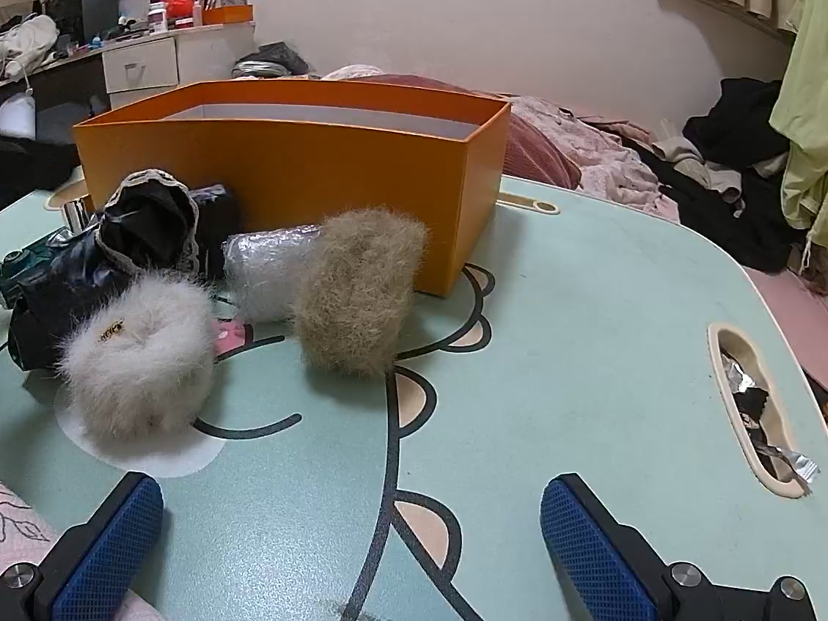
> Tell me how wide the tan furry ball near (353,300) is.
34 millimeters
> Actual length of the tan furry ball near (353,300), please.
55 millimeters
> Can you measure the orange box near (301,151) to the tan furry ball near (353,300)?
78 millimeters
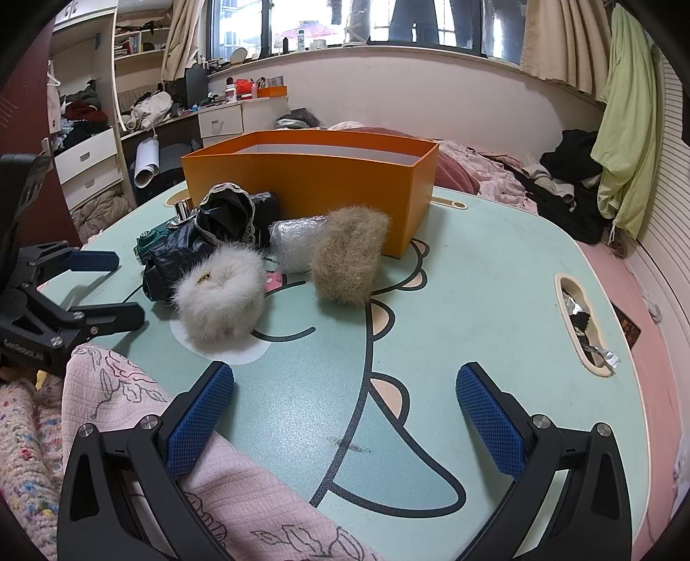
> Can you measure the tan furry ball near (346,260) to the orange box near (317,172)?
77 millimeters
